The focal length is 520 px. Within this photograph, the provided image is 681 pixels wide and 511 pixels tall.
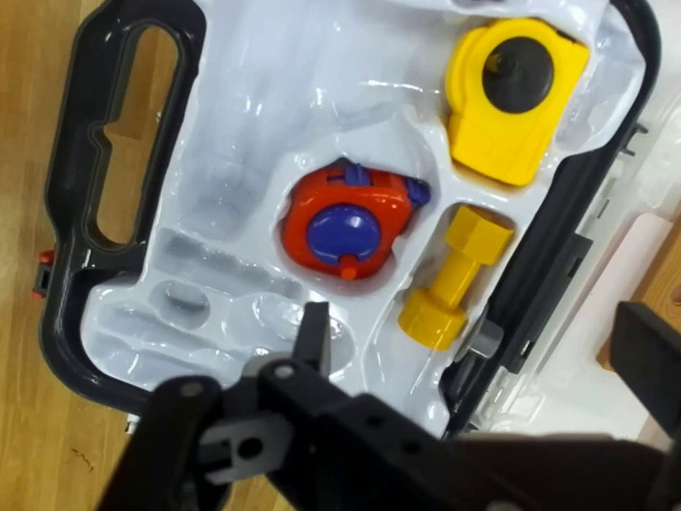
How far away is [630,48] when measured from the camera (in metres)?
0.204

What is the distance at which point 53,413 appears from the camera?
0.475m

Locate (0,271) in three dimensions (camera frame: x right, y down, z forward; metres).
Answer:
(-0.267, 0.013, 0.431)

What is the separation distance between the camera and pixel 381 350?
0.258 m

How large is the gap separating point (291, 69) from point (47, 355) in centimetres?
19.0

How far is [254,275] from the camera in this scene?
0.851 ft

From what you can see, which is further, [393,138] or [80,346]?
[80,346]

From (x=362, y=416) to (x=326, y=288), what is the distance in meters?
0.155

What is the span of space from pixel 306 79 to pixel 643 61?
146mm

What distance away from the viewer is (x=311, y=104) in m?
0.248

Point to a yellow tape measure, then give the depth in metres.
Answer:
[511,135], 0.208 metres

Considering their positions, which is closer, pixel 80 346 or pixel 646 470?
pixel 646 470

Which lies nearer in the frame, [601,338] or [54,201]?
[54,201]

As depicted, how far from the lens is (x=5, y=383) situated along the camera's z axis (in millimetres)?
467

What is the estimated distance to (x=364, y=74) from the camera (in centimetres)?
24.0

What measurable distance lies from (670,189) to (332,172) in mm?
177

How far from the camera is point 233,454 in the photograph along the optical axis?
114mm

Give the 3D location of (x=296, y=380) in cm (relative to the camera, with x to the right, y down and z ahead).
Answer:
(-0.9, 2.7, 11.3)

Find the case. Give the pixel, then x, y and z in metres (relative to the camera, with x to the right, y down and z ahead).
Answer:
(234, 143), at (-0.051, -0.055, 0.259)
